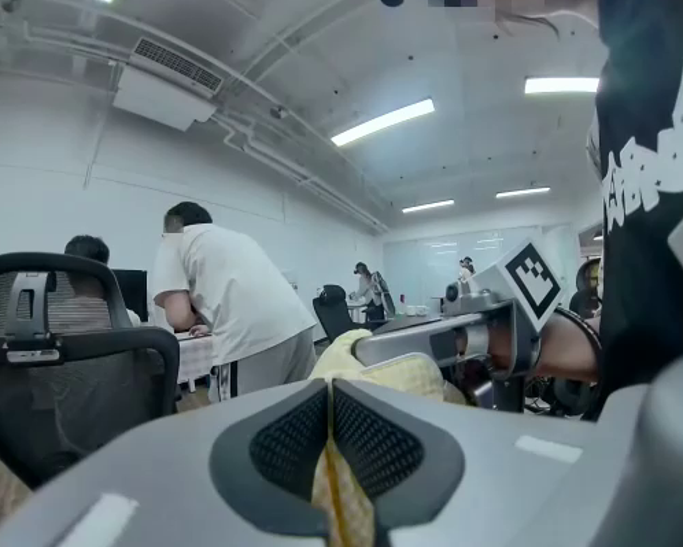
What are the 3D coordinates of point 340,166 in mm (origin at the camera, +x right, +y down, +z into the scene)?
(5, -2163, 3909)

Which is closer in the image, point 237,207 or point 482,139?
point 237,207

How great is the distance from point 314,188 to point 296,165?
680 millimetres

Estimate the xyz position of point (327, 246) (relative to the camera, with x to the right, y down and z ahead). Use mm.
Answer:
(-292, -565, 4192)

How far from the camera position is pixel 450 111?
8.729 ft

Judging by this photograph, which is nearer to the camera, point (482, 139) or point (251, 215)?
point (251, 215)

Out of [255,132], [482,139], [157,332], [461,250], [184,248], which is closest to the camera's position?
[157,332]

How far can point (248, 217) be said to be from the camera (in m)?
2.655

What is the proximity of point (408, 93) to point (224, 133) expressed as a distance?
8.175ft

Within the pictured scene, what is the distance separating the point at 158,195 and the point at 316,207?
2.729m

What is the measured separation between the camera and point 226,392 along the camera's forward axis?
1.797 ft

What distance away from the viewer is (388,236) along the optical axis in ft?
19.575

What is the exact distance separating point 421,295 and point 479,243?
6.748ft

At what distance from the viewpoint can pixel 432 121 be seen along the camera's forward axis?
114.60 inches

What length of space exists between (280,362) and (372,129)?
251.2cm

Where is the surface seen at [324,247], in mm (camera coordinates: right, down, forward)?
(-342, -527, 4113)

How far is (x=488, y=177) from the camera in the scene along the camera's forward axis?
4.620 meters

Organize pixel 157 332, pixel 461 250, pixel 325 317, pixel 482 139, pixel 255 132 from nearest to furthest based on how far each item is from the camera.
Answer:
pixel 157 332
pixel 325 317
pixel 255 132
pixel 482 139
pixel 461 250

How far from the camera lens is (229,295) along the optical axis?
588 mm

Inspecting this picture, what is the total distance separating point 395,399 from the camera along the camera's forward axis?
0.080 m

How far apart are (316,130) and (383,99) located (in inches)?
43.09

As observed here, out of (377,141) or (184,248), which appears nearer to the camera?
(184,248)

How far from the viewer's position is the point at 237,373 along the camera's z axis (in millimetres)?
560
